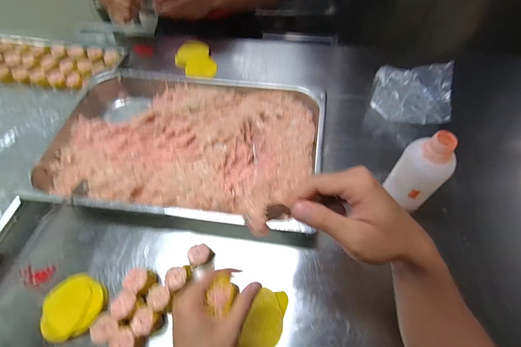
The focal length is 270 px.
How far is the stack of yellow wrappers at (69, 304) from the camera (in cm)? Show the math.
Edges: (94, 278), (46, 340)
Real size ≈ 12.3 cm
Size in the image = √((94 - 46)² + (340 - 278)²) = 78 px
Distance from the camera = focal length × real size / size in the image = 270 × 12.3 / 78 = 42.6 cm
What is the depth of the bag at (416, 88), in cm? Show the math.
Edges: (372, 92), (452, 92)
Real size ≈ 18.1 cm
Size in the image = 452 - 372 = 80 px
Distance from the camera = focal length × real size / size in the image = 270 × 18.1 / 80 = 61.1 cm
